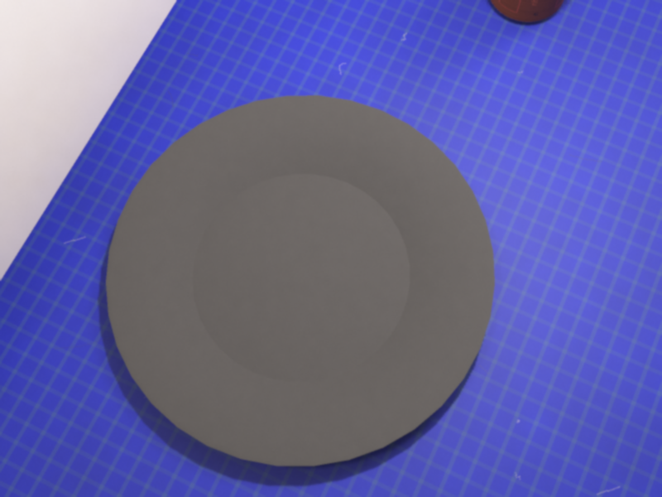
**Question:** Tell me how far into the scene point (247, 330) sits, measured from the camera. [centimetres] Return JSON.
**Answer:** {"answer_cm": 51.6}

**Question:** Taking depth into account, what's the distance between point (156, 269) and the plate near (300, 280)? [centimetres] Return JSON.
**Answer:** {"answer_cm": 8.8}

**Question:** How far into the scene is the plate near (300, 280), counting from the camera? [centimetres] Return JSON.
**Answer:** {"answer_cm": 52.5}

